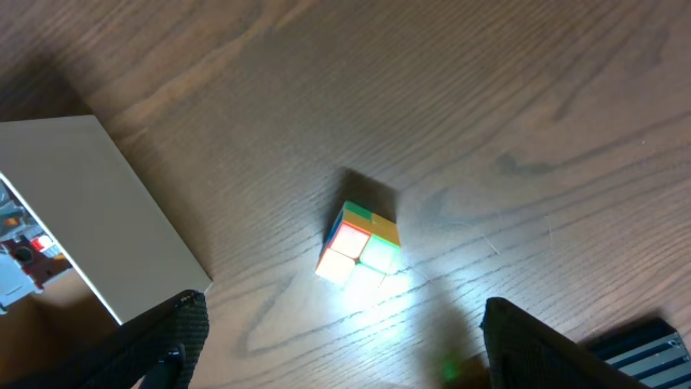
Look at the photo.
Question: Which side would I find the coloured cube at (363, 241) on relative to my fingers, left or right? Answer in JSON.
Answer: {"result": "right"}

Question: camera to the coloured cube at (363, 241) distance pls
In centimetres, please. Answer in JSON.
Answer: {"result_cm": 26}

